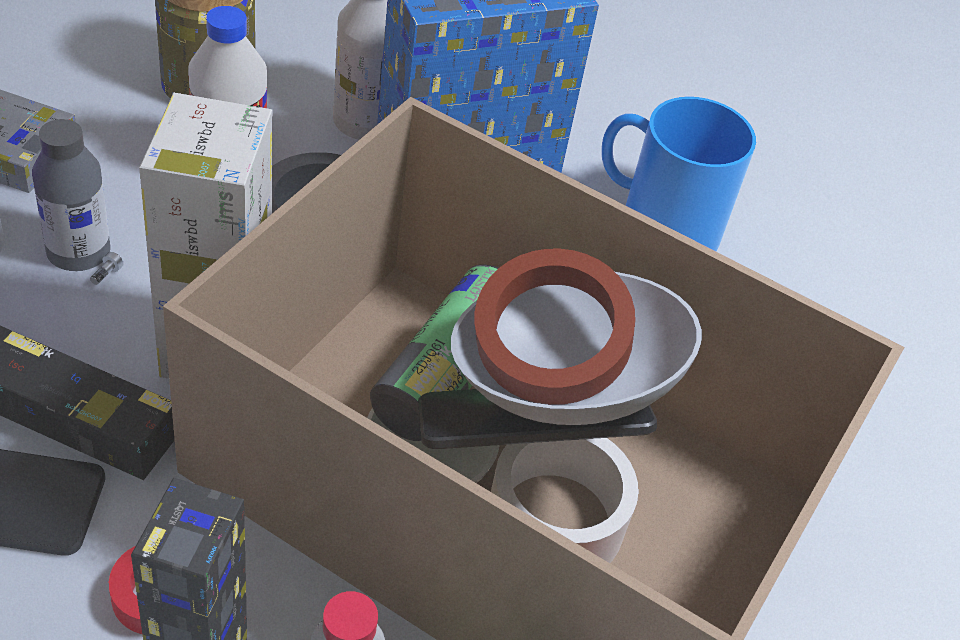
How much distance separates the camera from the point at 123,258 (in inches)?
39.99

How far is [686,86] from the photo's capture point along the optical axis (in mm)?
1258

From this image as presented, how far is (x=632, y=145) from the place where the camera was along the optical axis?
1187 mm

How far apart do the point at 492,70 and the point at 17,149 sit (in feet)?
1.280

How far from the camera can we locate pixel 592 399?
81.5cm

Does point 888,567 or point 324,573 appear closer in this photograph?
point 324,573

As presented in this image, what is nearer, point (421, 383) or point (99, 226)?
point (421, 383)

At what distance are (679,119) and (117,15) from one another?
54.4 cm

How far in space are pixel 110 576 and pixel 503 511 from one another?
0.275 m

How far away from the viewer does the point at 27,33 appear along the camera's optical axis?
3.897 ft

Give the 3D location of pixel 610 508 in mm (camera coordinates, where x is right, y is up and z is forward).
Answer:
(91, -131, 897)

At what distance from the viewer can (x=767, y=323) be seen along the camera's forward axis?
85.9 cm

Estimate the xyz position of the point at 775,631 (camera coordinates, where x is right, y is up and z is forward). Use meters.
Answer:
(0.198, -0.208, 0.863)

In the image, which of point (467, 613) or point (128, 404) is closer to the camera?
point (467, 613)

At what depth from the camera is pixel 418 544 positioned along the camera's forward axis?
2.520ft

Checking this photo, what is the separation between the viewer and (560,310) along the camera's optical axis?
87.9 cm

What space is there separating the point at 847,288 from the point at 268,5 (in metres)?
0.613

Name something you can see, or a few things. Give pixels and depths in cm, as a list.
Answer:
- mug (681, 180): 102.2 cm
